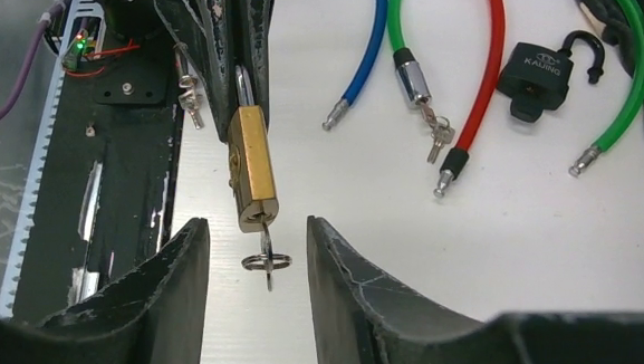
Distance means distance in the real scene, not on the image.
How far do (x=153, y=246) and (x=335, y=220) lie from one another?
0.154 meters

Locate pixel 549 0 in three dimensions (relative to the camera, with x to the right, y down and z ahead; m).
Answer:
(0.229, -0.185, 0.516)

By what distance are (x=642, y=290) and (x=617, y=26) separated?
24.7 centimetres

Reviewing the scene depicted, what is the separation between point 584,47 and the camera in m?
0.495

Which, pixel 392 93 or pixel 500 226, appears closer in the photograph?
pixel 500 226

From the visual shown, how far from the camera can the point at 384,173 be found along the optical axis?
1.412 feet

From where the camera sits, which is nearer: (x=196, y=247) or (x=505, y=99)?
(x=196, y=247)

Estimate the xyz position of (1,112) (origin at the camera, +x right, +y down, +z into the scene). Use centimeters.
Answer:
(-30.0, -6.5, 41.7)

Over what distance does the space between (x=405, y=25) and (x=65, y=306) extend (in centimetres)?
40.6

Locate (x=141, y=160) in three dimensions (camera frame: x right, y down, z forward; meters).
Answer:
(-0.162, -0.019, 0.415)

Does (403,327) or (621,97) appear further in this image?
(621,97)

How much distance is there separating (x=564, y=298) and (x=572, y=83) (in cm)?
20.4

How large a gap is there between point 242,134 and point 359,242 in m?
0.273

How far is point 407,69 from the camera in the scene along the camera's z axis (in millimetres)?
451

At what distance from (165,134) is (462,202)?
267 mm

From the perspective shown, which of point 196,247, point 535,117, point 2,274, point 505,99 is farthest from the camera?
point 505,99

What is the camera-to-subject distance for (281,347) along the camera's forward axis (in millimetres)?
369

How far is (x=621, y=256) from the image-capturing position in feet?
1.372

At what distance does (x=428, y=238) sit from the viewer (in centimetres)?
41.1

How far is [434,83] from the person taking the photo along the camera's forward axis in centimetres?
46.9

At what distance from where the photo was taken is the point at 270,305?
0.380 metres

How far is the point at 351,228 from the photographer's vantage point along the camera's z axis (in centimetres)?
40.9

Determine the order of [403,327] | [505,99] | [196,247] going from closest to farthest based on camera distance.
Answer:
[403,327], [196,247], [505,99]
